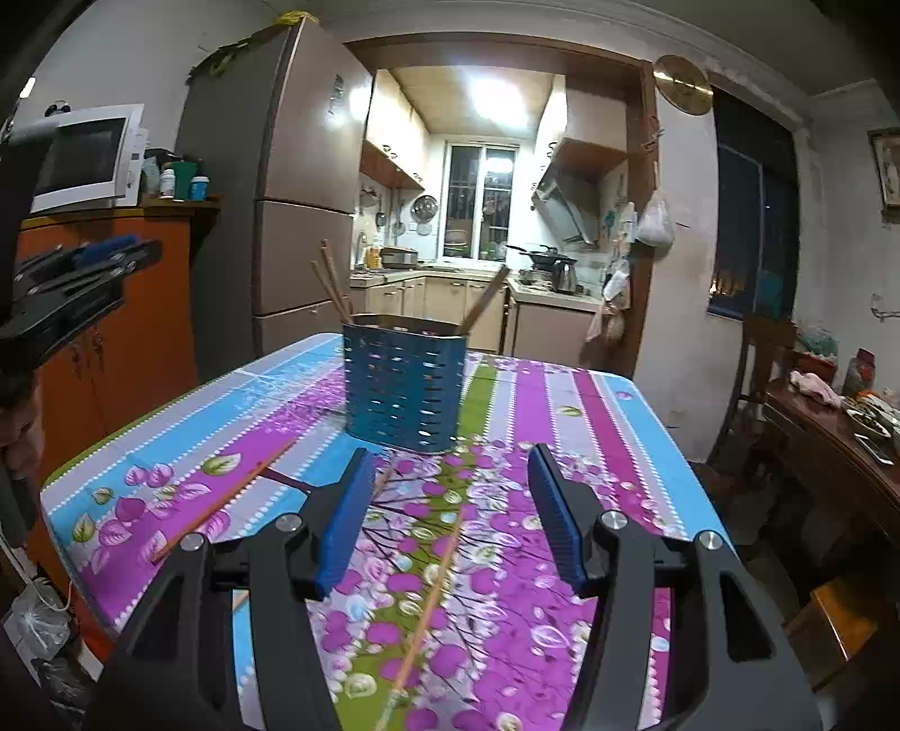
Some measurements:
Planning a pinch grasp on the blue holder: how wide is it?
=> Close to 13.8 cm.
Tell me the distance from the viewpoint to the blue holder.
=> Maybe 36.4 cm.
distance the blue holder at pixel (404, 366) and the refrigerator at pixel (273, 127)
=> Around 91.8 cm.
